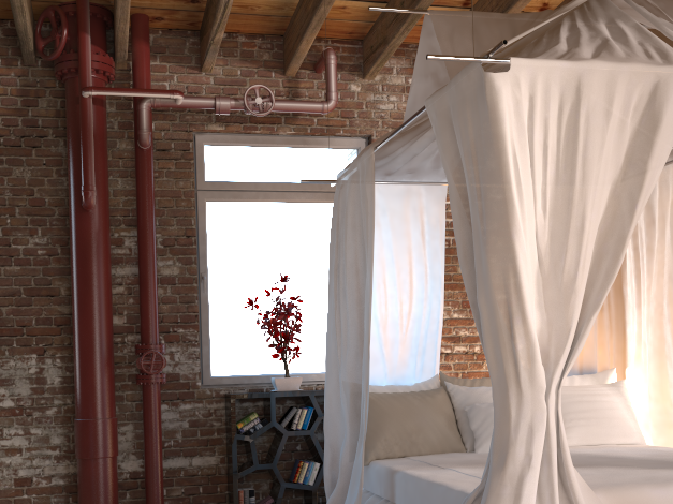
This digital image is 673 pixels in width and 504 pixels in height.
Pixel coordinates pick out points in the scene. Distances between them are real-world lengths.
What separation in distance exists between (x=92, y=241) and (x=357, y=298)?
203 centimetres

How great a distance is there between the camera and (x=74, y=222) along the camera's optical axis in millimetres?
6224

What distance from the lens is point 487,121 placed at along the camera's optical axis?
11.4 ft

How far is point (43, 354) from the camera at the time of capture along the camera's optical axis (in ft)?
20.8

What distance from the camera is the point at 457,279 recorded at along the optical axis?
23.3 feet

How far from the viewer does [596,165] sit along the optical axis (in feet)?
11.5

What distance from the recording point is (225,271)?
6.78m

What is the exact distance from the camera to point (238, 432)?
21.0ft

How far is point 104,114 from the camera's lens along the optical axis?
6.39 meters

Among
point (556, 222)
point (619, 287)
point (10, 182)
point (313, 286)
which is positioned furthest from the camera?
point (313, 286)

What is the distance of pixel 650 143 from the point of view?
356cm

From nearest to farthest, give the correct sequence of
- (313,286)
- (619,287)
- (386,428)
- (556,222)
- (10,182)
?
1. (556,222)
2. (386,428)
3. (619,287)
4. (10,182)
5. (313,286)

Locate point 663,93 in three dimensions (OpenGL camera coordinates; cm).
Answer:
(122, 59, -360)

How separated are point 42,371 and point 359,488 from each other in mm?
2659

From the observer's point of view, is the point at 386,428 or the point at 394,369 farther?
the point at 394,369

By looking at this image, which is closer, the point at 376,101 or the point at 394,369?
the point at 394,369

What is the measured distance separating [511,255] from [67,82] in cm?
397

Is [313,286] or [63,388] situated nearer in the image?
[63,388]

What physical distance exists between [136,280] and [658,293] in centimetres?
341

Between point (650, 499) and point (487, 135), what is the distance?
154 cm

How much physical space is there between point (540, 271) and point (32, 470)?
4107mm

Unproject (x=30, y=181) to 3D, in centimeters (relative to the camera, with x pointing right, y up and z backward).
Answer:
(-204, 46, -646)

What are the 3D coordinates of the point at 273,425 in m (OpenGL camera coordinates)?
(-0.43, -1.17, -6.33)
